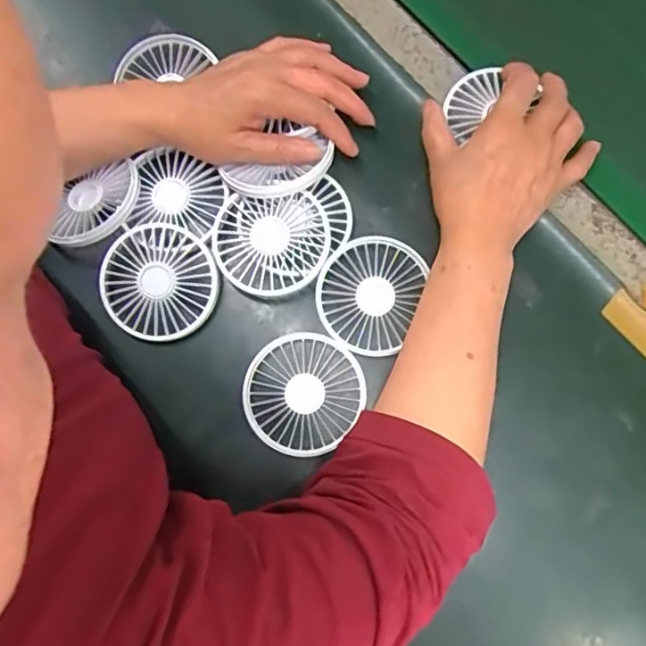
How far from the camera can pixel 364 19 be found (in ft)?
1.628

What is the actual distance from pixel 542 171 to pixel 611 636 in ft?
1.074

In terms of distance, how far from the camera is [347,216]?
0.458 meters

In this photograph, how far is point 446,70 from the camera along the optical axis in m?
0.486

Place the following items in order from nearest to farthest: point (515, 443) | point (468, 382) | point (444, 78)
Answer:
1. point (468, 382)
2. point (515, 443)
3. point (444, 78)

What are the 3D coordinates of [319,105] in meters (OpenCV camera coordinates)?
(-0.002, -0.159, 0.430)

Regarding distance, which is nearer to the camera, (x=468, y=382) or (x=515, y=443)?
(x=468, y=382)

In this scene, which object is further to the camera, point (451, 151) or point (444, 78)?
point (444, 78)

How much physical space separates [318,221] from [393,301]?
0.084m

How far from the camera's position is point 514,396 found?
0.443m

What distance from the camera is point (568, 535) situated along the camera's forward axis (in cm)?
41.6

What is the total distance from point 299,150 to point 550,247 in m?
0.202

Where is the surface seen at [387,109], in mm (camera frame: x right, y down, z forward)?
(52, -171, 470)

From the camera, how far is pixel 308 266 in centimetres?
44.8

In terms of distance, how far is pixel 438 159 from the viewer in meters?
0.443

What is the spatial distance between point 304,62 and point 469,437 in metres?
0.298

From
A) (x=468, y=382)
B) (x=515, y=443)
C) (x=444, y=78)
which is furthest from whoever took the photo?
(x=444, y=78)

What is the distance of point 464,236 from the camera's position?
1.348ft

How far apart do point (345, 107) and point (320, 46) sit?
5.8cm

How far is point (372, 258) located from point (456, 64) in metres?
0.181

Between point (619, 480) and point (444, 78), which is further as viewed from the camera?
point (444, 78)

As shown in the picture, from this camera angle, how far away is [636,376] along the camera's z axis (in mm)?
436

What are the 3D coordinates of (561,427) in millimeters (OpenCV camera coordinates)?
(176, 77, 434)
